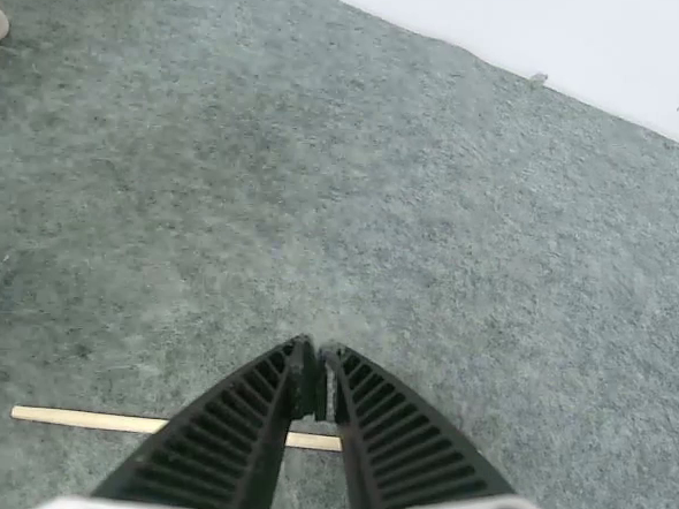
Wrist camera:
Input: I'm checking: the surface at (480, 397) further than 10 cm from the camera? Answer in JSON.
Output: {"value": true}
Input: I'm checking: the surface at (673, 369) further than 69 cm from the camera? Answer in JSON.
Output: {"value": false}
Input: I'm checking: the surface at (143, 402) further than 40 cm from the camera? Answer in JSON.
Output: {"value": false}
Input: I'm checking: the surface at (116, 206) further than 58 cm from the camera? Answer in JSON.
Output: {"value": false}
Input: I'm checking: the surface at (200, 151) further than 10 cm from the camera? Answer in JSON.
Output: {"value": true}
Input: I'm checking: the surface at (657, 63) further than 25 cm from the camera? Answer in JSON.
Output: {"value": true}
